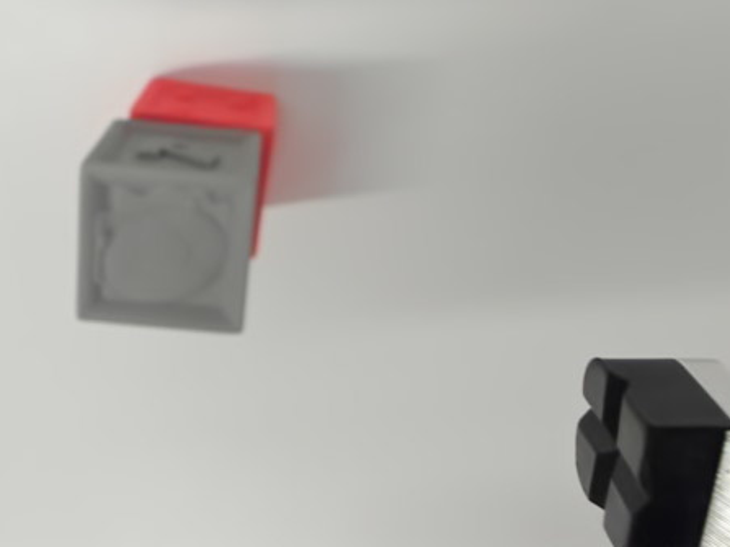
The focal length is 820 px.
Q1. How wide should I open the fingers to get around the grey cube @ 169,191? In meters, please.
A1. 0.053 m

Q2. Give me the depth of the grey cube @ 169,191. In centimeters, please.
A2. Depth: 25.8 cm.

